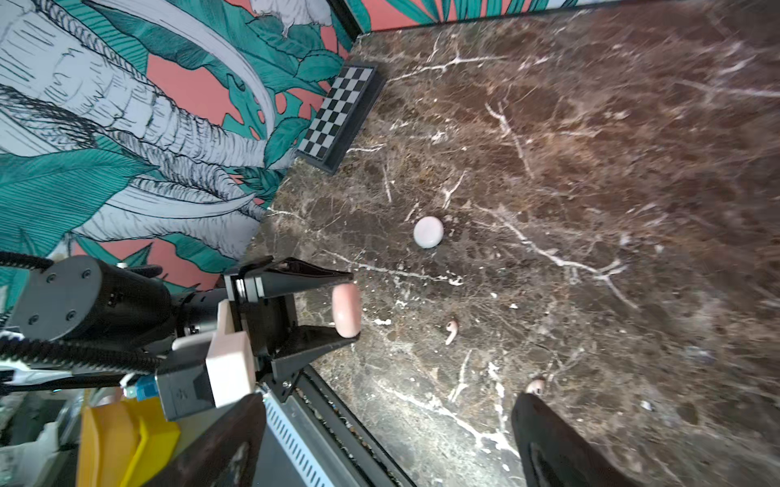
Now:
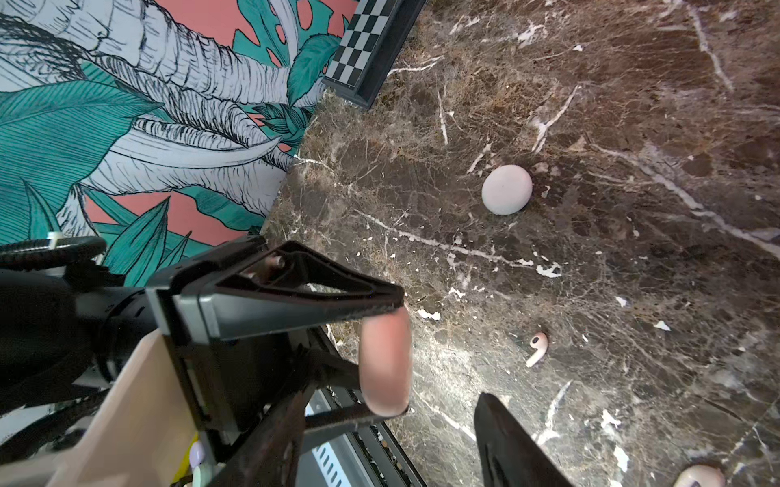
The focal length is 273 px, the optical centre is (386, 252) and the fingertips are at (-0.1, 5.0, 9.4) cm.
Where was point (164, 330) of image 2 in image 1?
[231, 298]
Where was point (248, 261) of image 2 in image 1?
[271, 264]
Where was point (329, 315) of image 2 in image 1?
[317, 284]
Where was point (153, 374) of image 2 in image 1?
[228, 318]
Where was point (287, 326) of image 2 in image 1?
[297, 289]
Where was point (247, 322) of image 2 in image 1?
[278, 288]
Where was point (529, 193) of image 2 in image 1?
[442, 234]
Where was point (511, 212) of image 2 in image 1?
[432, 246]
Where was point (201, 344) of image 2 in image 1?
[253, 303]
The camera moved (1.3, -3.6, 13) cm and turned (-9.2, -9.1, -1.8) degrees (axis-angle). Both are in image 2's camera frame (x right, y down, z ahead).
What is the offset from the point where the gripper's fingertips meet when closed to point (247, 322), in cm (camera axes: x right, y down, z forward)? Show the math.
Match in image 1: (278, 288)
Lens distortion: small
With the camera's turn undone = (278, 288) rotated by (9.2, 9.1, 1.8) degrees = (326, 241)
Disparity in y = 241 - 322 = -81 px
Pixels from centre = 241 - 252 = -11 px
Depth = (focal length × move down - pixels from centre × move ahead) / disparity = (273 × (-3.6) - (-11) × 13) / (-81) = (-982.8 - (-143)) / (-81) = -839.8 / (-81) = 10.4 cm
Right of the camera ≈ -5.3 cm
Down from the camera ≈ 2.5 cm
Offset = (right, down, depth) - fingertips = (-5.3, 2.5, 10.4) - (-0.1, 5.0, 9.4) = (-5.2, -2.5, 1.0) cm
Between the fingers? no
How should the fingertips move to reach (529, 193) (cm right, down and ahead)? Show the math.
Match in image 1: (442, 234)
Lens distortion: small
With the camera's turn undone = (442, 234) rotated by (9.2, 9.1, 1.8) degrees = (492, 190)
Disparity in x = 492 - 529 = -37 px
Pixels from centre = 492 - 386 = 106 px
Depth = (focal length × move right - pixels from centre × move ahead) / disparity = (273 × 1.3 - 106 × 13) / (-37) = (354.9 - 1378) / (-37) = -1023.1 / (-37) = 27.7 cm
Right of the camera ≈ 14.5 cm
Down from the camera ≈ -5.6 cm
Offset = (right, down, depth) - fingertips = (14.5, -5.6, 27.7) - (-0.1, 5.0, 9.4) = (14.6, -10.6, 18.3) cm
Between the fingers? no
